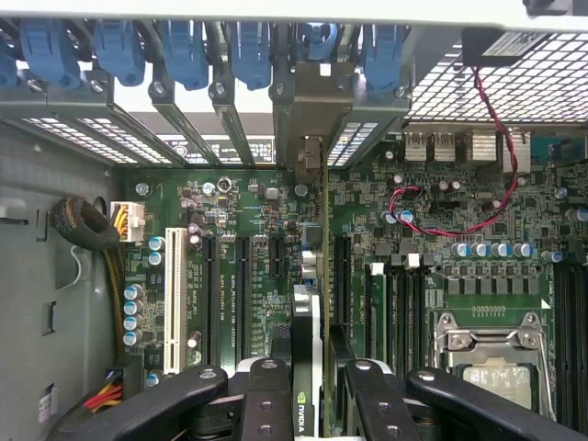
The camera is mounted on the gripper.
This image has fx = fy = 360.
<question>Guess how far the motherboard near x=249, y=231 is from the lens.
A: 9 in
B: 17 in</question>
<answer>A: 9 in</answer>
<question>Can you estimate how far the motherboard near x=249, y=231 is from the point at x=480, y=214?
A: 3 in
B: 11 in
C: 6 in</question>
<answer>C: 6 in</answer>
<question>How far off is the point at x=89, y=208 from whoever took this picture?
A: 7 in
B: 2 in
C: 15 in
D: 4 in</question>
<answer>A: 7 in</answer>
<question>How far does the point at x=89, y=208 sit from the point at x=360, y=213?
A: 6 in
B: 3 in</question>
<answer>A: 6 in</answer>
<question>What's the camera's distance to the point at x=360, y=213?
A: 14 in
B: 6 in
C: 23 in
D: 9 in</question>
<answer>D: 9 in</answer>
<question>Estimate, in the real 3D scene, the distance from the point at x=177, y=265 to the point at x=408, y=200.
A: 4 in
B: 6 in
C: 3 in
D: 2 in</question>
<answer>B: 6 in</answer>
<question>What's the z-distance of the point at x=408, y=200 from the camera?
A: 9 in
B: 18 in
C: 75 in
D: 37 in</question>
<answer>A: 9 in</answer>
